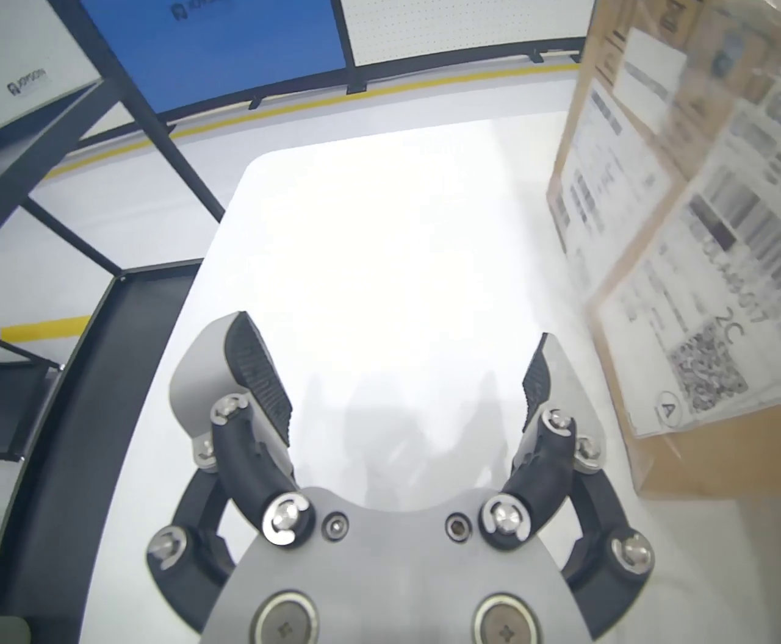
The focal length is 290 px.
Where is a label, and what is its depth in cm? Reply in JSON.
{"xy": [614, 182], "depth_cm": 15.1}
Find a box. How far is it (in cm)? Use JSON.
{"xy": [665, 186], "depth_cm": 11.3}
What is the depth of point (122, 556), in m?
0.158
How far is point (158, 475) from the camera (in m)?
0.181
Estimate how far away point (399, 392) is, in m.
0.189
